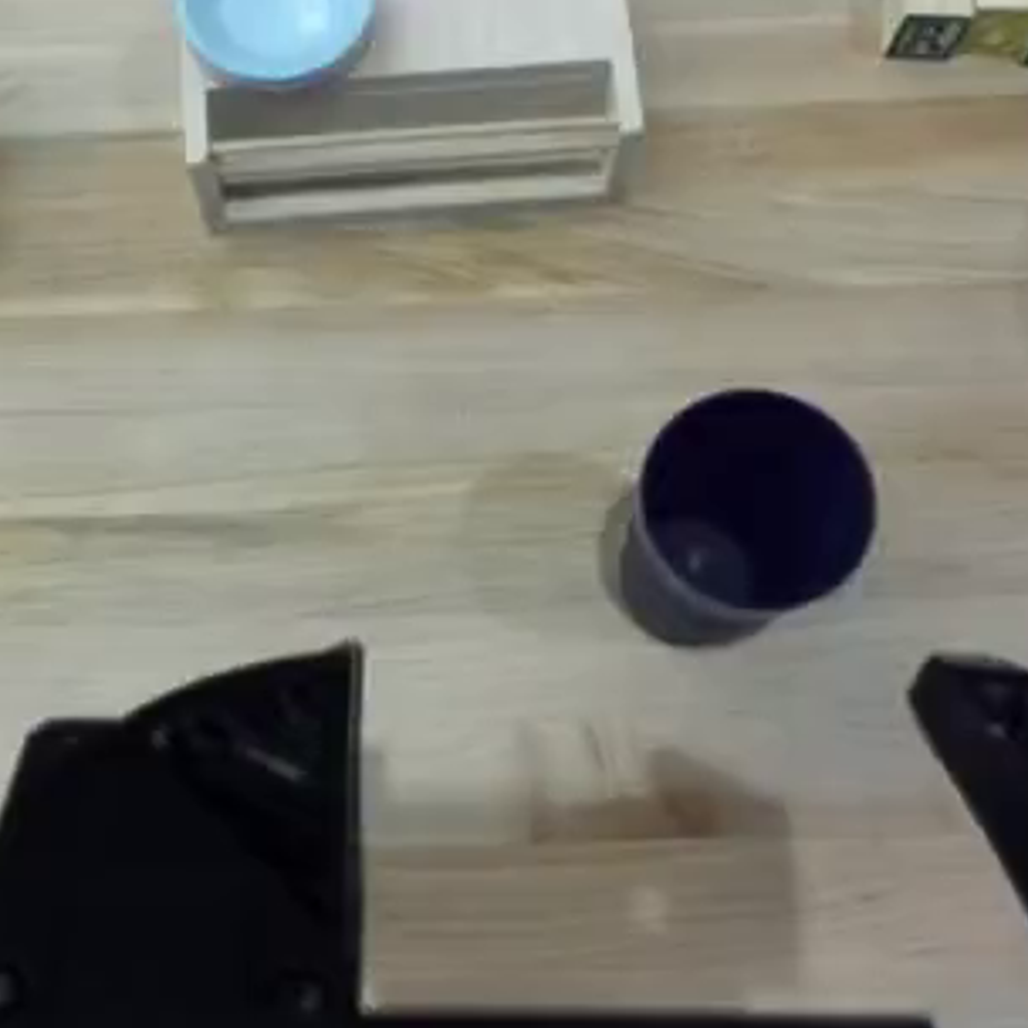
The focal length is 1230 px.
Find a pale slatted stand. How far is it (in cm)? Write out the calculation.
Position in the image: (485, 116)
Edges: (185, 103), (634, 69)
Size in pixels = sqrt((634 - 185)**2 + (103 - 69)**2) = 450 px
Physical size ~ 18.2 cm
Depth = focal length * physical size / size in pixels = 1230 * 18.2 / 450 = 49.7 cm
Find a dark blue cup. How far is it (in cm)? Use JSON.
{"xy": [755, 498], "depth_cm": 46.1}
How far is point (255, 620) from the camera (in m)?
0.497
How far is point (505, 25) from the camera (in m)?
0.505
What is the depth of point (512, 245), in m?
0.538
